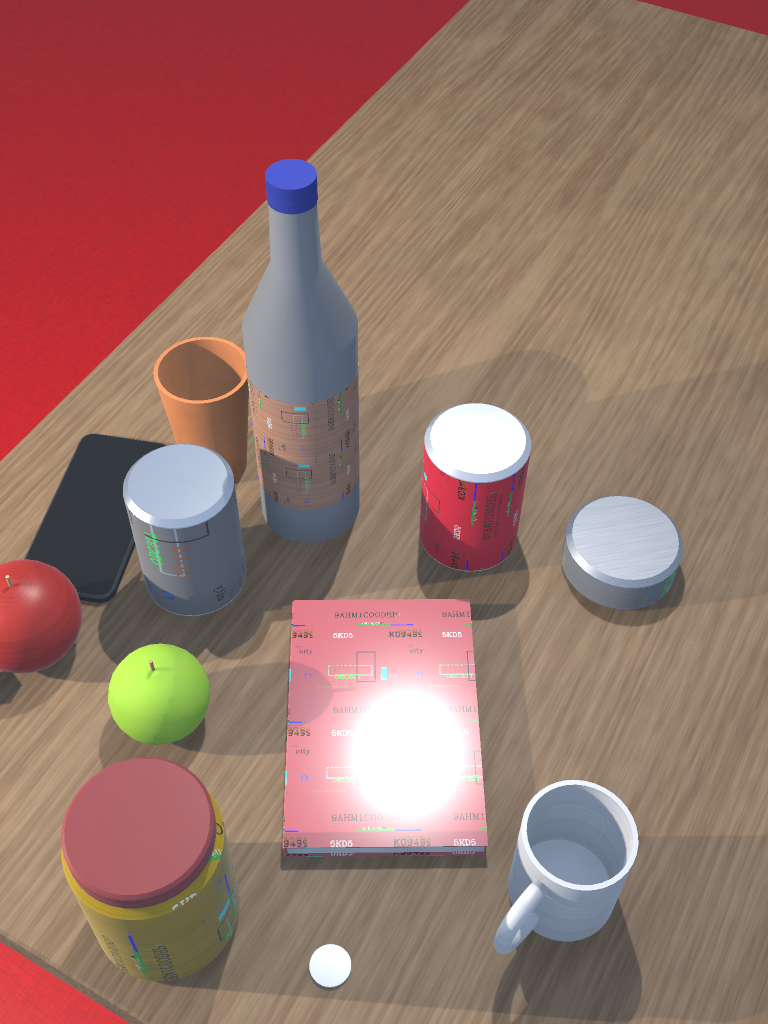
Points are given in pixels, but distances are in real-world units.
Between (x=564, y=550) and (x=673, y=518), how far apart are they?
0.345ft

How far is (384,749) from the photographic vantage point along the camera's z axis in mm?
765

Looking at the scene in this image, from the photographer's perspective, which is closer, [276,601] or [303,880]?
[303,880]

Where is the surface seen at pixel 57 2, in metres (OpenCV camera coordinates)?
(-0.749, -1.169, 2.693)

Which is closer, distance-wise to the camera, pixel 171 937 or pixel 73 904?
pixel 171 937

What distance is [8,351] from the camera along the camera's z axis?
196.5 centimetres

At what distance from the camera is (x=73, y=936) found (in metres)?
0.701

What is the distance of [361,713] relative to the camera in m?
0.782

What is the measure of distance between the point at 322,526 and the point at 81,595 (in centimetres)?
18.2

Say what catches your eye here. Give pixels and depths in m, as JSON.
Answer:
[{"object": "mug", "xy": [574, 852], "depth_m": 0.733}, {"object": "can", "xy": [473, 485], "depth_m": 0.793}]

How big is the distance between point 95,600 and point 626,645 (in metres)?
0.383

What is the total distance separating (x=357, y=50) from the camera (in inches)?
101.41

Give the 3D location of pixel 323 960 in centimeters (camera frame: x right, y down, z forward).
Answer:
(-3.6, 26.4, 69.2)

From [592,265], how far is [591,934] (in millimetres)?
629

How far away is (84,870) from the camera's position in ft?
1.964

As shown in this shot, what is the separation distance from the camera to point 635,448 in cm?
95.4

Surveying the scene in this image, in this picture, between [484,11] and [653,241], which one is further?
[484,11]

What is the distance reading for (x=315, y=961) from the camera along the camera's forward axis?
2.269 ft
